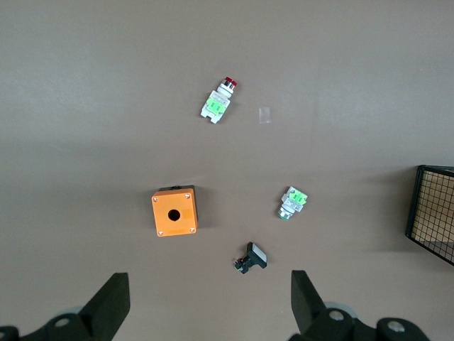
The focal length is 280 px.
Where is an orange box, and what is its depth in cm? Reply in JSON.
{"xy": [174, 205], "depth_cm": 49.0}
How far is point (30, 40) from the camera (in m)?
0.486
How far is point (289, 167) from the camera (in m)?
0.550
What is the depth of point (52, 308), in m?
0.591
